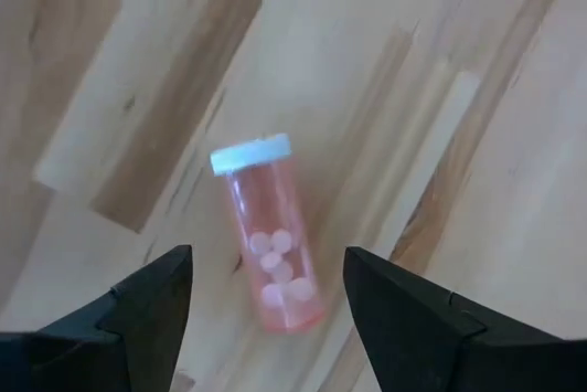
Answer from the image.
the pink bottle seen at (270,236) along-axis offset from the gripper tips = 2 cm
